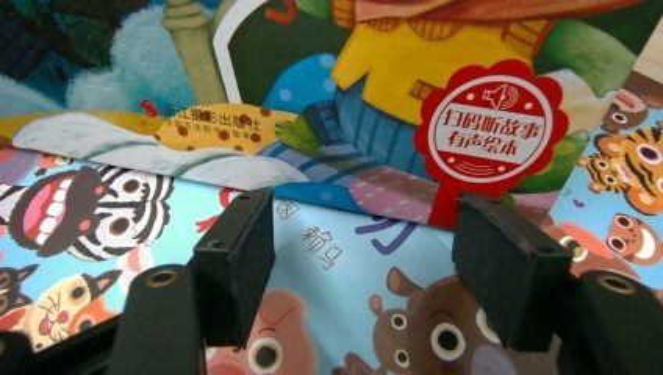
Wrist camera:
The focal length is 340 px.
How much distance lies between point (596,210) and the animal-face cover at pixel (352,311), point to point, in centimetres? Round it.
9
How much distance lies between point (138,86) and point (505,67), point to point, in centimetres? Round it.
10
How much distance lies between point (473,35) and point (413,358), point to point, in centimetres? Round it.
8
How much distance lies between point (166,44) and point (372,346), point to point, in centimetres? Round it.
10
Am I right that the animal-face cover at pixel (352,311) is closer to the camera than point (505,67), or not?
No
Report the depth value at point (138,86). Answer in centimetres. Round it.
10
Point (413,358) is how far from the camera, in centimetres? Round it.
9
Ranking point (596,210) and point (473,35) by distance from the camera, which comes out farther?
point (596,210)
